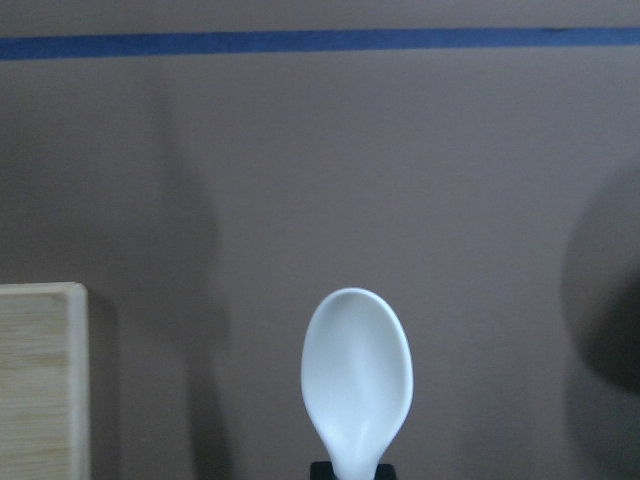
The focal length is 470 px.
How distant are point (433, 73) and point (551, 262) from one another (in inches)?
4.74

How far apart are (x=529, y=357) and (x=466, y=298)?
0.167 feet

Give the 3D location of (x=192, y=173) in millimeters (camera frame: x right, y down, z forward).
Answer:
(-60, -33, 220)

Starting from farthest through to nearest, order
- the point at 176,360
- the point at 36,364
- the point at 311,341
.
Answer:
the point at 176,360 > the point at 36,364 > the point at 311,341

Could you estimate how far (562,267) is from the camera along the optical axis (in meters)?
0.256

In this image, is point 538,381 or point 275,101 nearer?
point 275,101

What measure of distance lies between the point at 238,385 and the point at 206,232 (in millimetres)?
77

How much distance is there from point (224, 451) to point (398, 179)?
16.1 centimetres

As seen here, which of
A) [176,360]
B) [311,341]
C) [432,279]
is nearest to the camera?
[311,341]

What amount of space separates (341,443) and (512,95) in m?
0.197

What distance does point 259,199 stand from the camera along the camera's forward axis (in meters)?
0.226

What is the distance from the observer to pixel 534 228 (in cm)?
25.1

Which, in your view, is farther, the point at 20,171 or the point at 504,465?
the point at 504,465

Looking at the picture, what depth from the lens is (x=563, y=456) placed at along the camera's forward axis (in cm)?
26.3

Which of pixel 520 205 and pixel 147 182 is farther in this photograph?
pixel 520 205

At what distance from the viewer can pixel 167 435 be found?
224mm

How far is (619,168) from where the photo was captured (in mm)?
257

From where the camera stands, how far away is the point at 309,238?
0.760 feet

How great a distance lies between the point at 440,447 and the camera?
0.250m

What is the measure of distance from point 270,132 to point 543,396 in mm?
206

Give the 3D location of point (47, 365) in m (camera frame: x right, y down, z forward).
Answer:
(-0.116, 0.052, 0.198)

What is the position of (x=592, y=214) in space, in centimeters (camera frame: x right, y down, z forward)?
(15.0, -1.6, 25.7)

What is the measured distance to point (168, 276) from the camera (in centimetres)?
22.1
